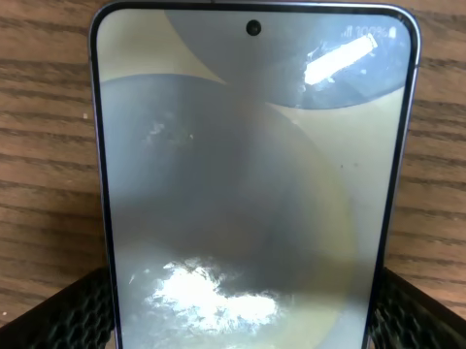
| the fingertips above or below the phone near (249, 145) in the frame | below |
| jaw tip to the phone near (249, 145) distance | 4.4 centimeters |
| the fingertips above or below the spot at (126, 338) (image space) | above |
